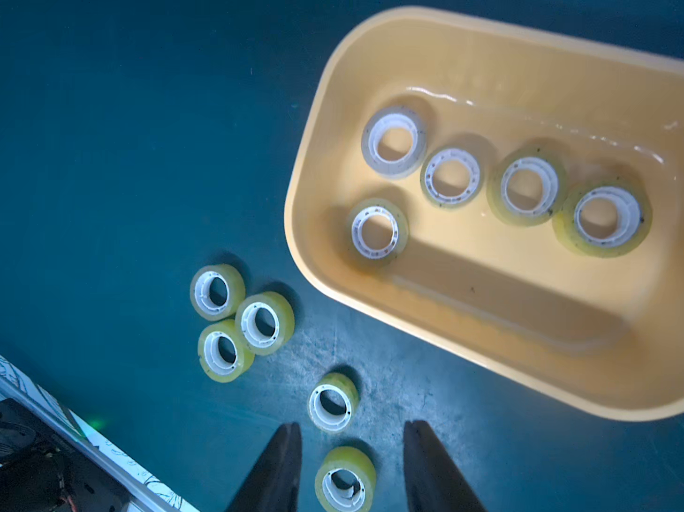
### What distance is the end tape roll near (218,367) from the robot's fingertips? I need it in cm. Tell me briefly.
22.2 centimeters, roughly.

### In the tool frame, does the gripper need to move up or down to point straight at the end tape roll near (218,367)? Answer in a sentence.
Move the gripper down.

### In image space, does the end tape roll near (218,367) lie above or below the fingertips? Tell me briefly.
In the picture, the end tape roll near (218,367) is above the fingertips.

